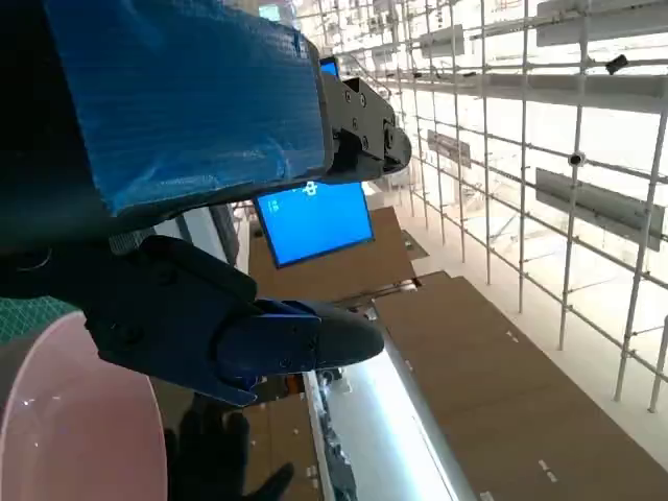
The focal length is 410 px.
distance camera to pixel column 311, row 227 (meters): 1.29
